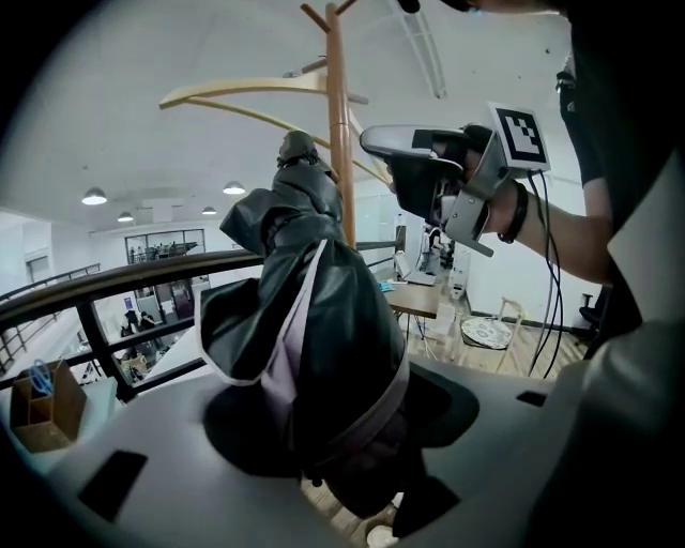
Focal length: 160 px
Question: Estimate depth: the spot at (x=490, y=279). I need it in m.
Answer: 1.8

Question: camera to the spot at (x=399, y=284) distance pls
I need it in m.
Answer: 1.1

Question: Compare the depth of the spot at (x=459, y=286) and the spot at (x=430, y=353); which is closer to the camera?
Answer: spot at (x=430, y=353)

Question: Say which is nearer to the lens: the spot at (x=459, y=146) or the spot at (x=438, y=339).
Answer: spot at (x=459, y=146)

